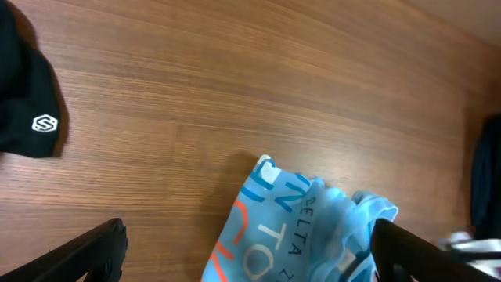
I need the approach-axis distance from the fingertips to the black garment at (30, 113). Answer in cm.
14.8 cm

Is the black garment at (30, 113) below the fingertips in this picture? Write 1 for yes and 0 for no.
0

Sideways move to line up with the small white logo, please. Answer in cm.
19.3 cm to the left

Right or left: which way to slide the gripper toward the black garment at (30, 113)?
Left

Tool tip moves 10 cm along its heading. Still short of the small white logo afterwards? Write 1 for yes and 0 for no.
1

